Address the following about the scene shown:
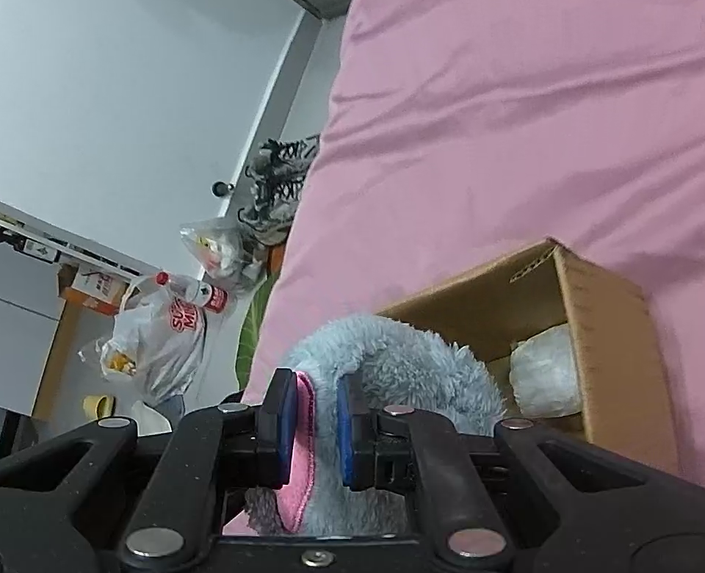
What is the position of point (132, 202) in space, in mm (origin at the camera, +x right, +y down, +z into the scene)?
(-535, -202, 1255)

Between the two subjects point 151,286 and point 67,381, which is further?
point 67,381

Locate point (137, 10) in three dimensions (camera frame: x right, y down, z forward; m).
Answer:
(-0.541, -0.698, 1.192)

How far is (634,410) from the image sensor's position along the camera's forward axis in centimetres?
17.8

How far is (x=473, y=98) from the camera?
1.199 feet

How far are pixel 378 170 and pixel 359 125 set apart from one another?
62 mm

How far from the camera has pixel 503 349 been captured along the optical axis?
273 millimetres

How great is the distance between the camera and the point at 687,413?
20.8cm

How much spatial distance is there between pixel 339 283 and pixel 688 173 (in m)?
0.260

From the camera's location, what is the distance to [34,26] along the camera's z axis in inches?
40.41

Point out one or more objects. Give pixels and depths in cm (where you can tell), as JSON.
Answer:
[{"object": "plush toy", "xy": [405, 364]}, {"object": "box", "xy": [604, 333], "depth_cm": 18.1}]

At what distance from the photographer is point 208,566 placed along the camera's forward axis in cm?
5.4

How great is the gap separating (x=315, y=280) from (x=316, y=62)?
124.4 cm

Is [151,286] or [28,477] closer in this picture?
[28,477]

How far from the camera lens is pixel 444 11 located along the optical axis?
0.415 meters

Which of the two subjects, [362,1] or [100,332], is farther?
[100,332]

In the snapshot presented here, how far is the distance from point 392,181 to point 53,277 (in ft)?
7.261

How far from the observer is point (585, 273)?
18.9 cm
